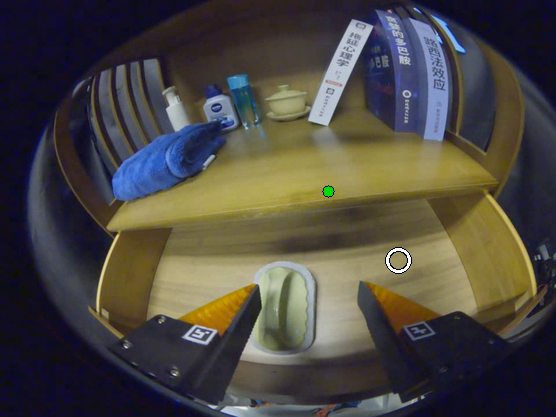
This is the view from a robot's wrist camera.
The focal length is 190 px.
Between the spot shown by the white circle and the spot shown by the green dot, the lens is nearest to the spot shown by the green dot.
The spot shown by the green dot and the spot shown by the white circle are 15.1 centimetres apart.
